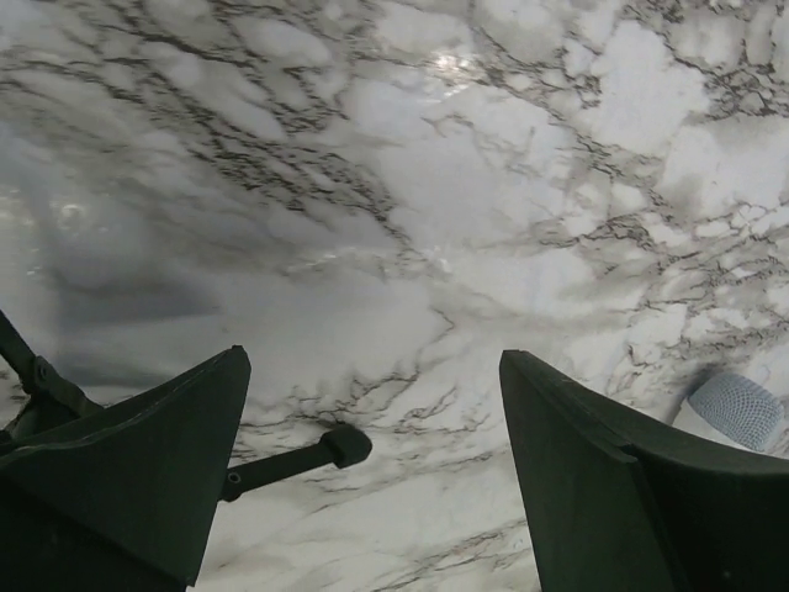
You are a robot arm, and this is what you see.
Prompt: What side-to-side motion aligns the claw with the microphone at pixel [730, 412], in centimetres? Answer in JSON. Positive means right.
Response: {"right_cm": 19.9}

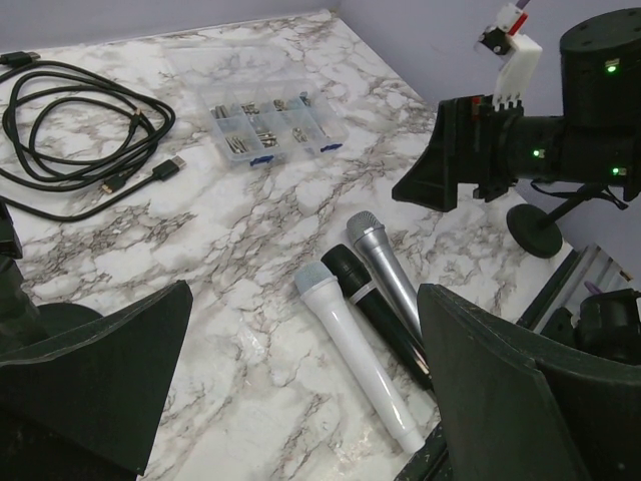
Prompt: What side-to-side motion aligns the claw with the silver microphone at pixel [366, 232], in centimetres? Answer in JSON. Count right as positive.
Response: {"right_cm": 6.3}

